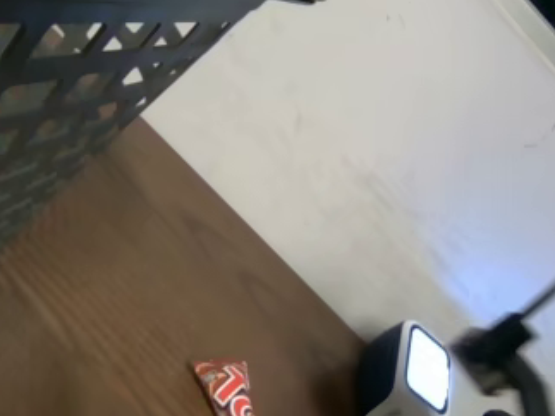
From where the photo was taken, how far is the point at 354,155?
645 millimetres

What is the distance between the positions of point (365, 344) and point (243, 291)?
217mm

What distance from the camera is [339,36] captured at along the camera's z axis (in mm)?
607

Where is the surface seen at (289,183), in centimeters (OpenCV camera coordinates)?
(1.1, -2.8, 66.6)

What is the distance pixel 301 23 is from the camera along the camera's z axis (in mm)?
608

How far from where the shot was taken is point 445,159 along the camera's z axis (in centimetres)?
63.2

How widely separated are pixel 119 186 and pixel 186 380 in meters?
0.206

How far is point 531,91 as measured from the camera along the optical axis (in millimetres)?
600

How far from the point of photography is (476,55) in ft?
1.954

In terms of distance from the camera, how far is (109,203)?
0.504m

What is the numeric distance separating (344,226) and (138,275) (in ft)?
0.936

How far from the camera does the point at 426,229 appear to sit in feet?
2.167

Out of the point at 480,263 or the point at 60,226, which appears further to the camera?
the point at 480,263

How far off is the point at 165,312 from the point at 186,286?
5.0 centimetres

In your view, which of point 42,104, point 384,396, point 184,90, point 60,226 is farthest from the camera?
point 184,90

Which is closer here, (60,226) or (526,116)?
(60,226)

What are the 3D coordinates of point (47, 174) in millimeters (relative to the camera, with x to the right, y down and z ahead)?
(-104, -15, 242)

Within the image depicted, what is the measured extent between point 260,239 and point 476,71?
29.2cm

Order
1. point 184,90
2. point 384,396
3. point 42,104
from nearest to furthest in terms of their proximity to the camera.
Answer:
point 42,104
point 384,396
point 184,90

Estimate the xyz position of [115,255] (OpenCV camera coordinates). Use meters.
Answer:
(-0.139, 0.040, 0.463)

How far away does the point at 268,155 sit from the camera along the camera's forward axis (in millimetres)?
660

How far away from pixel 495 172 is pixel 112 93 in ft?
1.684
